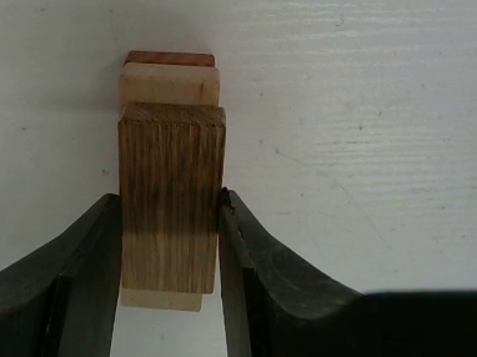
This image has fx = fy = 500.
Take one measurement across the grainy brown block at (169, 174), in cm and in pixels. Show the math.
Actual size ≈ 5.8 cm
Edges: (163, 291), (173, 105)
Size in pixels = √((173 - 163)² + (291 - 105)²) = 186 px
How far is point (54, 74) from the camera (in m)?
0.175
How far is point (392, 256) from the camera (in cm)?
20.3
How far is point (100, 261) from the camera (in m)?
0.106
